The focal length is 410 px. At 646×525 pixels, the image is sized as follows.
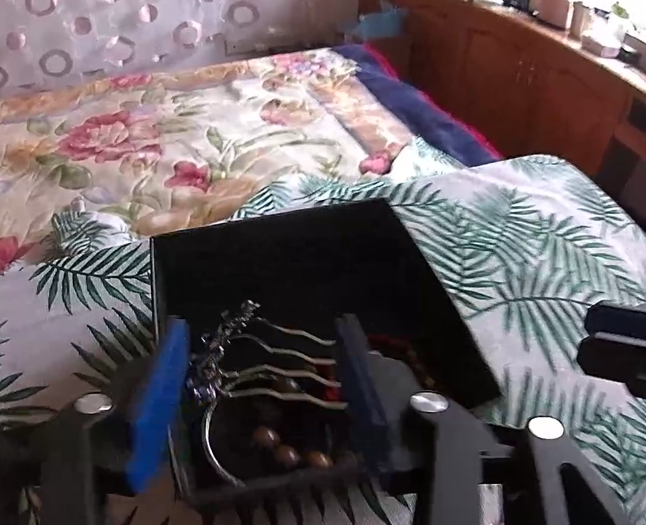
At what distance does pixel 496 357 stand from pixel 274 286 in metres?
0.14

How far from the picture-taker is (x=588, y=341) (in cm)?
12.1

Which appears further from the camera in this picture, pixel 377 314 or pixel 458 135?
pixel 458 135

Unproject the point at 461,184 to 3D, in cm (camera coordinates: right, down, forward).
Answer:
(12.1, -6.5, 33.5)

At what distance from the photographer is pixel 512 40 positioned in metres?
1.20

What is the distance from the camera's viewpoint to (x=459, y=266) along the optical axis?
27.1 cm

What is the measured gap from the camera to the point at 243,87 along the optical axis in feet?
3.53

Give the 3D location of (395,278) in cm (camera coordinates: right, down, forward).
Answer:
(4.0, 0.9, 22.0)

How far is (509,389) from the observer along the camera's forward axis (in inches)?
8.26

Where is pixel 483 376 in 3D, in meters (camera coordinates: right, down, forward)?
(0.068, 0.048, 0.157)

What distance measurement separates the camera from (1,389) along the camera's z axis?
0.559 feet

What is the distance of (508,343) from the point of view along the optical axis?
23.1 centimetres

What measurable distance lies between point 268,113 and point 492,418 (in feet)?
3.07

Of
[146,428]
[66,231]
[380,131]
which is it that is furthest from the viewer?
[380,131]

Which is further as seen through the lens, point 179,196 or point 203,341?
point 179,196

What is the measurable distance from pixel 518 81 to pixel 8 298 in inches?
61.19

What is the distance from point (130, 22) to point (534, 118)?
5.737 feet

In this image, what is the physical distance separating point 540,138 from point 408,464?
1.50 metres

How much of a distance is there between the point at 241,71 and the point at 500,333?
1.17m

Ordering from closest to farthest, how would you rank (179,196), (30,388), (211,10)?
(30,388), (179,196), (211,10)

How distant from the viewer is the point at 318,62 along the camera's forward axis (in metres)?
1.22

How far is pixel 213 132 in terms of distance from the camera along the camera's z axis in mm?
896

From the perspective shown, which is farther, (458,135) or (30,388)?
(458,135)
